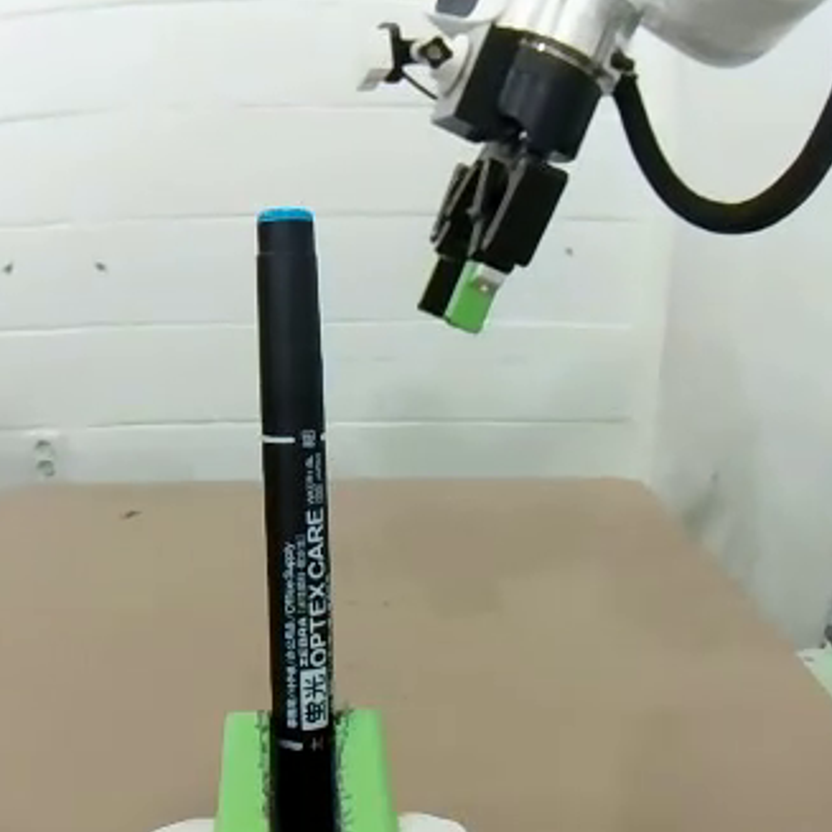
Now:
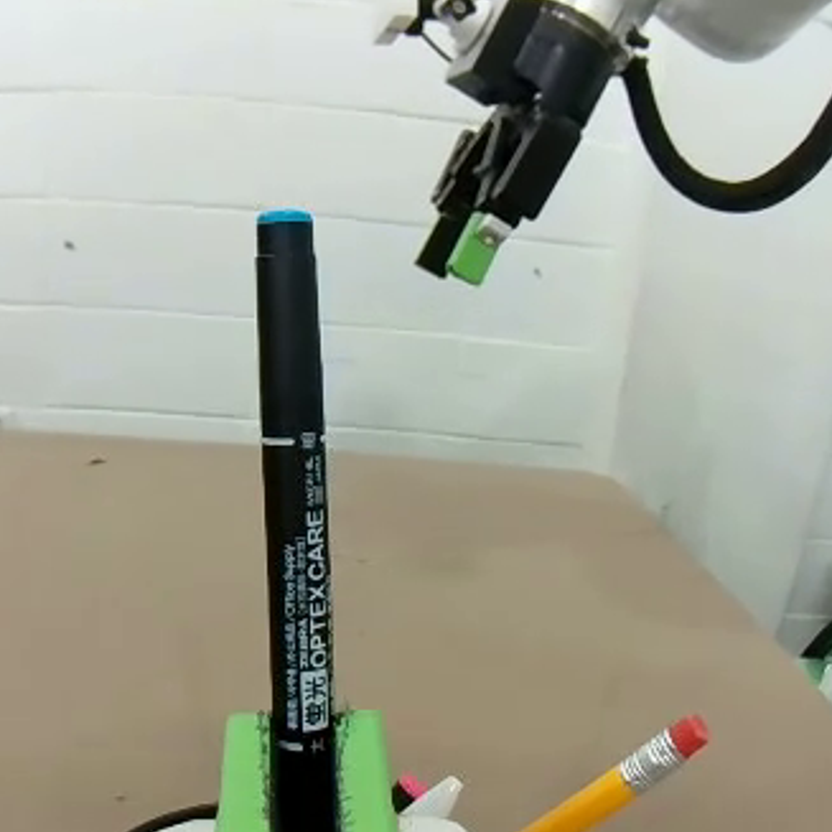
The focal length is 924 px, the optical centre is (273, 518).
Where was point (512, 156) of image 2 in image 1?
[501, 201]
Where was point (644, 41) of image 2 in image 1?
[630, 62]
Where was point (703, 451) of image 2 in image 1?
[748, 419]
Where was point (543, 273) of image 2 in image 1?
[575, 253]
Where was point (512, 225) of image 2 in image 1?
[506, 272]
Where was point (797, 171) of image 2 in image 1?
[796, 186]
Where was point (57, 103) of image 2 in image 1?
[73, 127]
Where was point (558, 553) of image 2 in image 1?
[582, 578]
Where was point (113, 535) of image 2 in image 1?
[146, 598]
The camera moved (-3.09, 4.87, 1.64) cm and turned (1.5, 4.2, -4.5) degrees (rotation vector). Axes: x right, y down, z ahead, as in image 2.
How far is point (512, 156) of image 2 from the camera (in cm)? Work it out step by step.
In image 1: (501, 201)
Lens distortion: too large to triangulate
Depth by eye ~ 48.6 cm
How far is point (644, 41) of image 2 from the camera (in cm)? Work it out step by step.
In image 1: (630, 62)
Lens distortion: too large to triangulate
Depth by eye ~ 48.4 cm
